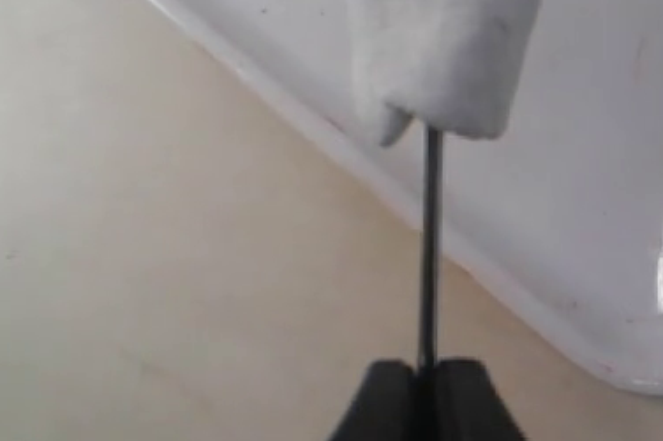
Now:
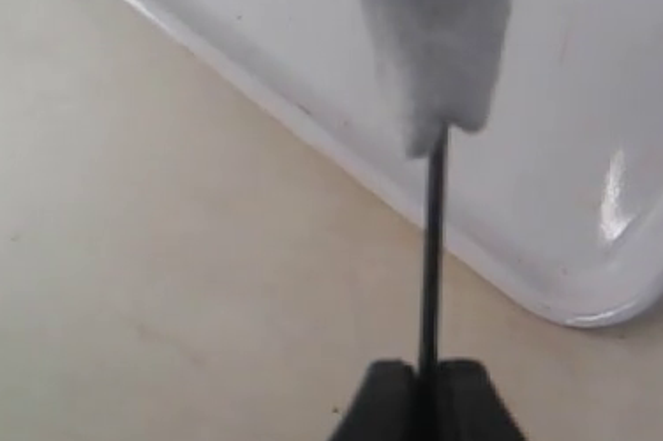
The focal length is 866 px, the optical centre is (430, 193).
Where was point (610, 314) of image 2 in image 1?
out of view
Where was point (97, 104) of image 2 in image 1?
[103, 108]
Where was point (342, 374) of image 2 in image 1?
hidden
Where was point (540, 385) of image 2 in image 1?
out of view
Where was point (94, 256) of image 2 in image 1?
[93, 280]
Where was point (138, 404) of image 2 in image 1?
out of view
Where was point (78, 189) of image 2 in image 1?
[79, 204]
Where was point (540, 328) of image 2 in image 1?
[597, 390]
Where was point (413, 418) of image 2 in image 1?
on the gripper
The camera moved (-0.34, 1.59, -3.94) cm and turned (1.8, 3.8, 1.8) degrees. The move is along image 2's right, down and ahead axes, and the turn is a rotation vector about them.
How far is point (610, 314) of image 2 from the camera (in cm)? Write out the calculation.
Match in image 1: out of view, so can't triangulate
Depth by eye ≈ 26.3 cm
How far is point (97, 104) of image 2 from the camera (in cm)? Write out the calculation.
Match in image 1: (103, 108)
Lens distortion: small
Corrected for the turn = (103, 108) rotated by (-1.8, -3.8, -1.8) degrees = (34, 145)
Parallax in x = 34 − 97 = -63 px
Pixels from centre = 34 − 430 = -396 px
Depth = (focal length × move right − pixels from centre × move ahead) ÷ parallax = (866 × (-0.34) − (-396) × (-3.94)) ÷ (-63) = (-294.44 − 1560.24) ÷ (-63) = -1854.68 ÷ (-63) = 29.4 cm
